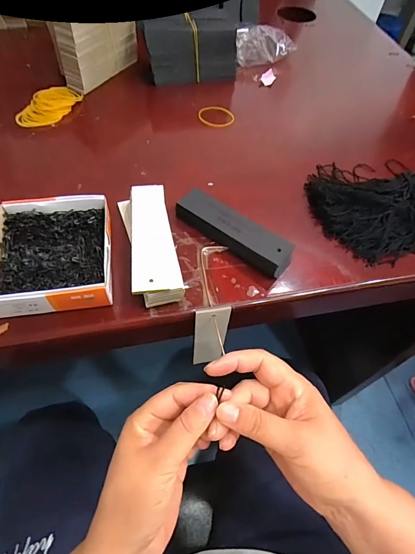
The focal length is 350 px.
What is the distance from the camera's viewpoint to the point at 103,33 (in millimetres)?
478

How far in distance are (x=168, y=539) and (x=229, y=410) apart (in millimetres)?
98

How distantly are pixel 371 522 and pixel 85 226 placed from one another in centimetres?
32.7

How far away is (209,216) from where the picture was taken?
35.4cm

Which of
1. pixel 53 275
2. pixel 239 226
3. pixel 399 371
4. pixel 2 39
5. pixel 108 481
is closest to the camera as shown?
pixel 108 481

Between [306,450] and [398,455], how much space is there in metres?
0.909

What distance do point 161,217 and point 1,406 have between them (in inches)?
34.31

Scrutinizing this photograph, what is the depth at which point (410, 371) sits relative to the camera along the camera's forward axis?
1.071 metres

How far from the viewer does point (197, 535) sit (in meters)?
0.502

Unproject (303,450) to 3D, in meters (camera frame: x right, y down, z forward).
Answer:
(0.063, 0.113, 0.225)

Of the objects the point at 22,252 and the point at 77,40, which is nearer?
the point at 22,252

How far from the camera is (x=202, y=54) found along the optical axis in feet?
1.663

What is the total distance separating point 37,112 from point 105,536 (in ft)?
1.561

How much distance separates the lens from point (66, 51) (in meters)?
0.460

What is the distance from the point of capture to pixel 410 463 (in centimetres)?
91.7

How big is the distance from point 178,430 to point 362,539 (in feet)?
0.473

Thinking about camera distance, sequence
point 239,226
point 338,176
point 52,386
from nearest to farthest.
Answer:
point 239,226, point 338,176, point 52,386

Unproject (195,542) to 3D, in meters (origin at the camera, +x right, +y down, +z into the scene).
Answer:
(-0.017, 0.381, 0.499)

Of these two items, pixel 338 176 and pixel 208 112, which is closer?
pixel 338 176

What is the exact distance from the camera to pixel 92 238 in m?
0.334

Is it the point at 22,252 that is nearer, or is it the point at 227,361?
the point at 227,361

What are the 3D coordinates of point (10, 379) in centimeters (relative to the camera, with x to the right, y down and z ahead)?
(-53.3, 27.7, 94.0)

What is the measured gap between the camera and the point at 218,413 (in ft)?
0.798
